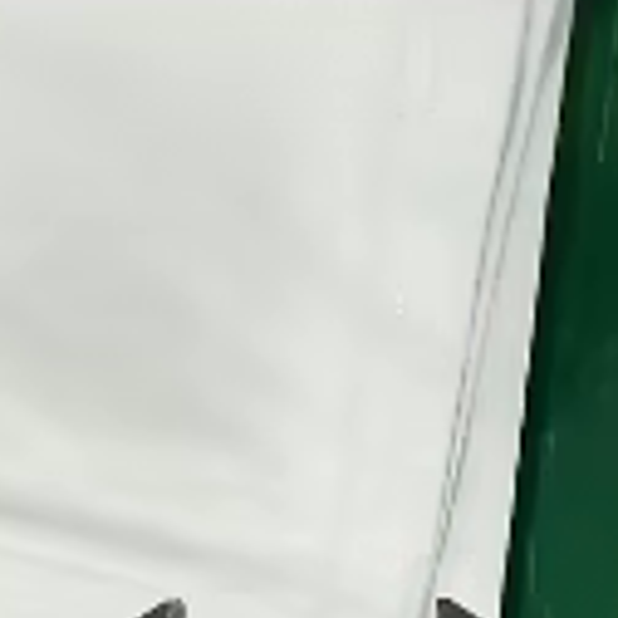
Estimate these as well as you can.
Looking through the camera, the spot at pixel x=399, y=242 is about 24.3 cm away.
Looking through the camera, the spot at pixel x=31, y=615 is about 28.1 cm away.
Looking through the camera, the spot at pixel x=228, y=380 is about 25.5 cm away.
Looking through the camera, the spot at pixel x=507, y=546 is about 26.0 cm away.
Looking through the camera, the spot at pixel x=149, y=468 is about 26.4 cm away.
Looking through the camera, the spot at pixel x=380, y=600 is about 26.8 cm away.
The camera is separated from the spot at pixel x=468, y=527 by 25.9 cm.
